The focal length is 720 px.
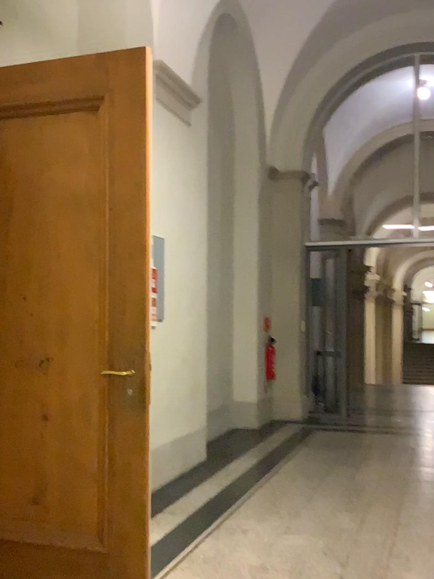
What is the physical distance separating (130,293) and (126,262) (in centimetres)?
13

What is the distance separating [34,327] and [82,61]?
1177 mm

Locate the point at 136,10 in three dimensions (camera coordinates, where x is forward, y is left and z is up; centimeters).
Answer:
(490, 54, 186)

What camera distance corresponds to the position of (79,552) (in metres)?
3.09

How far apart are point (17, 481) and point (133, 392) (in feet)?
2.37

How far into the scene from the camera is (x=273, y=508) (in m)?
4.49

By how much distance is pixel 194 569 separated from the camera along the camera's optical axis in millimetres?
3427

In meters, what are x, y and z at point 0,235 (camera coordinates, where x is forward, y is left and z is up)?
(3.27, 0.98, 0.24)

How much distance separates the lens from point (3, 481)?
10.6 feet

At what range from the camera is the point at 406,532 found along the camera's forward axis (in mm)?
4024

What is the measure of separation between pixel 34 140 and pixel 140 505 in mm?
1662

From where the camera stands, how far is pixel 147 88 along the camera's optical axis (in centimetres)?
308

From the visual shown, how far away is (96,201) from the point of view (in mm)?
3121

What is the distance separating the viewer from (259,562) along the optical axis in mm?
3525

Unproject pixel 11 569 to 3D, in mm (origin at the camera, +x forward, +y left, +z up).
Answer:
(3198, 925, -1256)

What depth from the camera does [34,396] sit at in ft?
10.5
